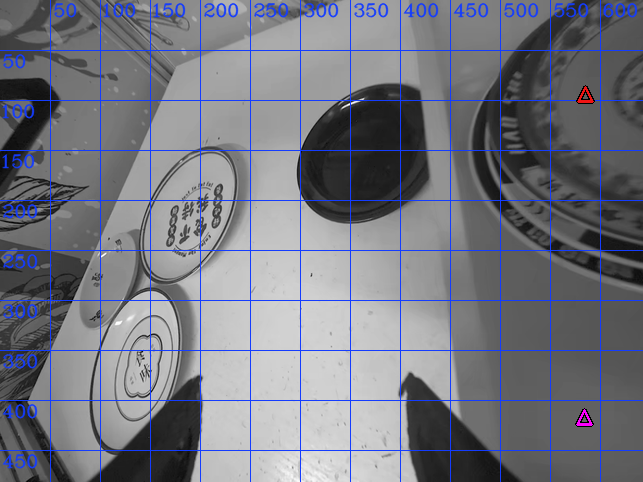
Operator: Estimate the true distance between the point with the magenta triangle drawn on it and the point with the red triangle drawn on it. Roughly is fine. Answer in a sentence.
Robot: Going straight from the point with the magenta triangle drawn on it to the point with the red triangle drawn on it covers 18 centimetres.
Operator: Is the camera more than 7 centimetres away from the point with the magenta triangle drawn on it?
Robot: yes
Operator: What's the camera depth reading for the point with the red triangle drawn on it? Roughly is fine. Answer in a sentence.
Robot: The distance between the lens and the point with the red triangle drawn on it is 18 centimetres.
